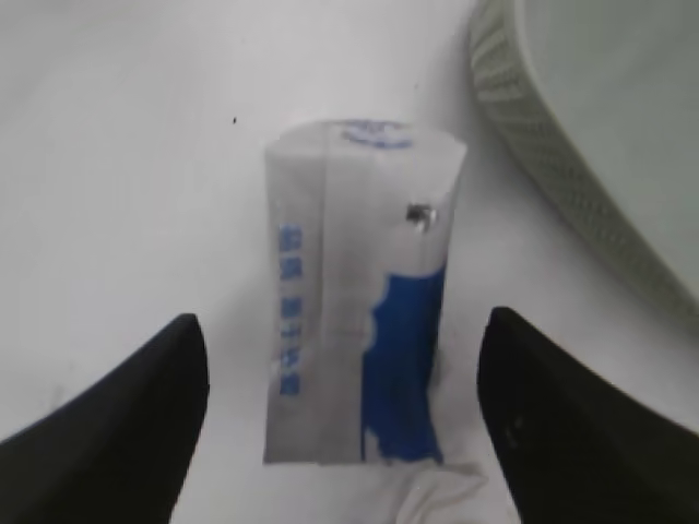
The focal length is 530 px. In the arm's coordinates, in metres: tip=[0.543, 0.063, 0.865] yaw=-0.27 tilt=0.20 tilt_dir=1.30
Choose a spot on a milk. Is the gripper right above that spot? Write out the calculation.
Milk: at (356, 294)
Where the gripper would land: (346, 354)
Offset right in the picture ≈ 0.001 m
Offset up in the picture ≈ 0.018 m
Picture right, in the arm's axes = (cos(yaw), sin(yaw)) = (cos(-0.27), sin(-0.27)) = (0.964, -0.267)
Picture up, in the arm's axes = (-sin(yaw), cos(yaw)) = (0.267, 0.964)
Move = offset right × picture right + offset up × picture up = 0.001 × (0.964, -0.267) + 0.018 × (0.267, 0.964) = (0.006, 0.017) m
Target = tip + move = (0.543, 0.063) + (0.006, 0.017) = (0.549, 0.080) m
Distance to move = √(0.006² + 0.017²) = 0.018 m
Lined up (within 0.02 m)? 0.018 < 0.02, so yes
